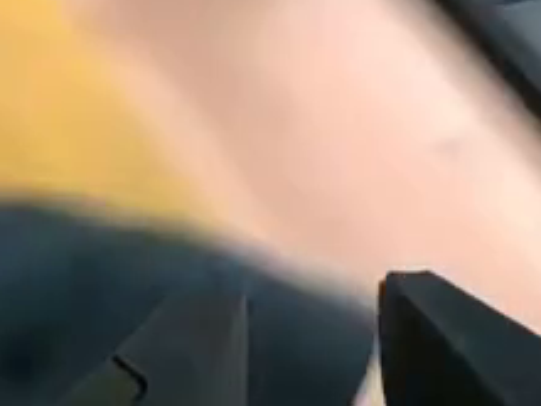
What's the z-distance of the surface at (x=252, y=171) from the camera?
0.32 meters
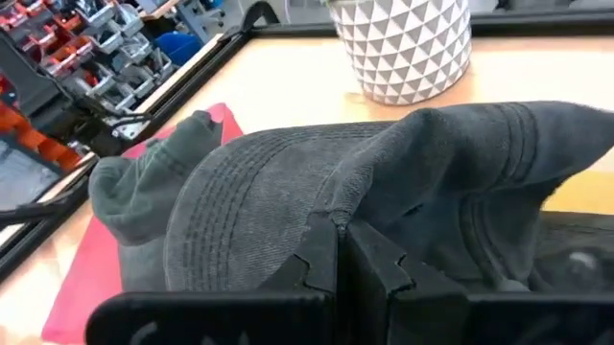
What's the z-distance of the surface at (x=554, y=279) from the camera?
0.18 meters
